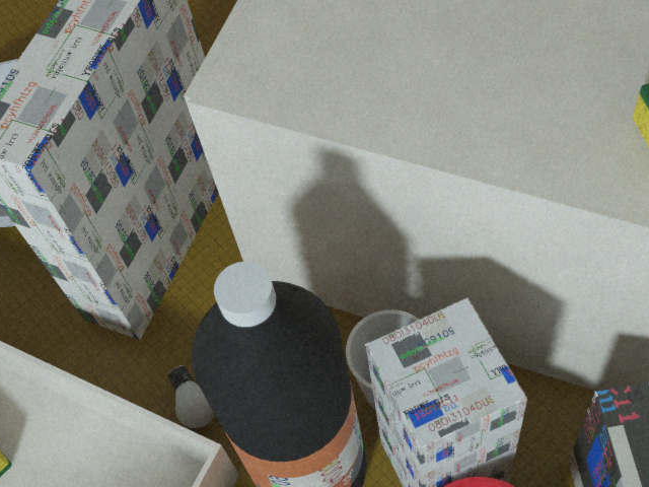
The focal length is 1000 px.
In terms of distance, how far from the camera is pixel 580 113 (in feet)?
2.01

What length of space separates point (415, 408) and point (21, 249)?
0.47 meters

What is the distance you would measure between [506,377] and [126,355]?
373mm

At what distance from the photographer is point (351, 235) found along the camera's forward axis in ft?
2.36

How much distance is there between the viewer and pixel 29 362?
2.539 feet

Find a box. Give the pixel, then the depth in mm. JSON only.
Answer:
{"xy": [101, 153], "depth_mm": 699}

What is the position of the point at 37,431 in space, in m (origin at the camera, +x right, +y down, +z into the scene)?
(-0.235, 0.154, 0.816)

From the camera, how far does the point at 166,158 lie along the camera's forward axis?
2.611ft

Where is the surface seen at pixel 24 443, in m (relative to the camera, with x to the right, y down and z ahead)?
(-0.243, 0.163, 0.812)

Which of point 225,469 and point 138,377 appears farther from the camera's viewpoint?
point 138,377

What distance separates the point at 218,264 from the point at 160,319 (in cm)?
7.0

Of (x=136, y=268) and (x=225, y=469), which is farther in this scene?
(x=136, y=268)

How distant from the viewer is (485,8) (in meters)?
0.66

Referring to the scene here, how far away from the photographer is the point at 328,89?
2.101 feet

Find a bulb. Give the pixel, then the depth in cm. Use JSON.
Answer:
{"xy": [190, 400], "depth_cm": 78.5}

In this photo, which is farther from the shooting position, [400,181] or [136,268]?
[136,268]

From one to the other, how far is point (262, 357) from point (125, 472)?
0.31 metres

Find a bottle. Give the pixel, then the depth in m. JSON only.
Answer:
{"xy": [279, 381], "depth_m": 0.546}

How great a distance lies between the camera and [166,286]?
0.87m

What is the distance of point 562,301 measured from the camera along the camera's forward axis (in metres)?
0.68
